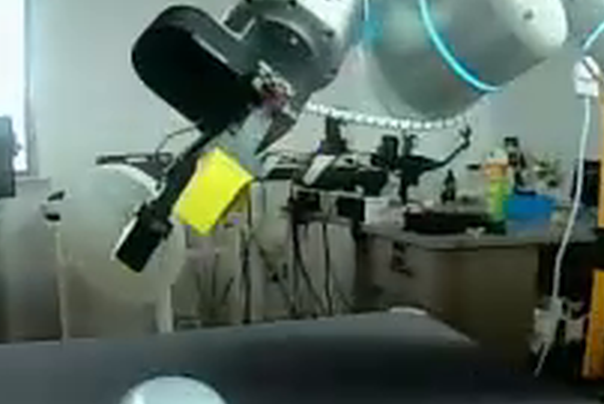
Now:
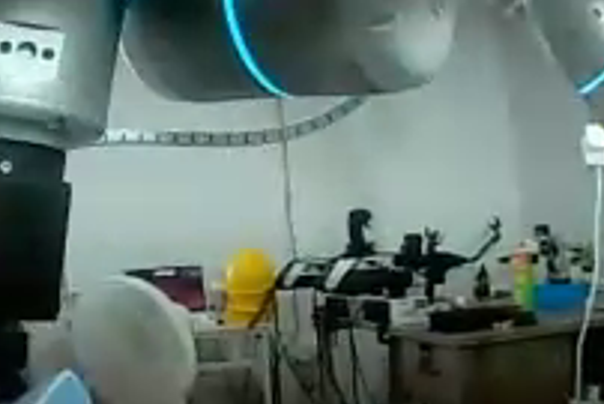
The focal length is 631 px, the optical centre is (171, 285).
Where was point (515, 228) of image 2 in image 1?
[486, 137]
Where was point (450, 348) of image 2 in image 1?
[422, 249]
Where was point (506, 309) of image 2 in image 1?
[478, 216]
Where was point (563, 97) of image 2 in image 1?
hidden
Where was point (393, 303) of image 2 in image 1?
[367, 201]
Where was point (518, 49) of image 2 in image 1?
out of view
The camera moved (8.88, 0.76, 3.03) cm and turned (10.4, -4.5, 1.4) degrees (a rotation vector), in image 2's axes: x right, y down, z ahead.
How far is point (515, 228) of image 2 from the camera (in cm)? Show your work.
In image 1: (486, 137)
Lens distortion: too large to triangulate
Depth by eye ≈ 277.3 cm
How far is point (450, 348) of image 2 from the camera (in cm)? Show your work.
In image 1: (422, 249)
Lens distortion: too large to triangulate
Depth by eye ≈ 150.6 cm
